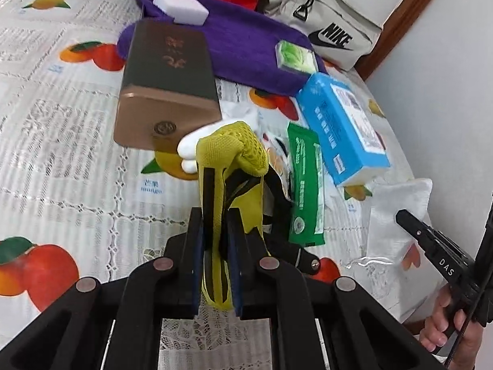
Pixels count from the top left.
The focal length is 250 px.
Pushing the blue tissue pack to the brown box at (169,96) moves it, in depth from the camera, closer
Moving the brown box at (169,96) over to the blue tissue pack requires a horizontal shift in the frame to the right.
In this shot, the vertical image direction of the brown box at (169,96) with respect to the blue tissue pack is up.
